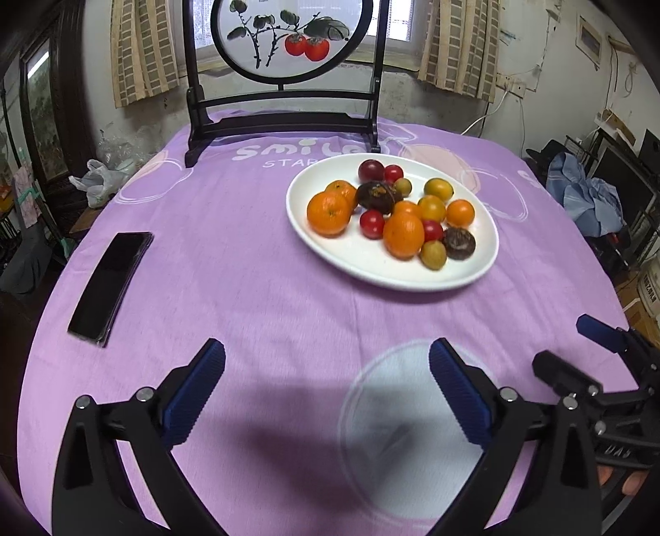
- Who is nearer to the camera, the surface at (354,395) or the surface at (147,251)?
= surface at (354,395)
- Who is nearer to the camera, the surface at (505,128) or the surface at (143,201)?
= surface at (143,201)
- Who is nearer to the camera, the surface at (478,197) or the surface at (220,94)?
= surface at (478,197)
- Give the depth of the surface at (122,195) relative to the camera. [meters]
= 0.318
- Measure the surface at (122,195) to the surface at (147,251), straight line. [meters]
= 0.180
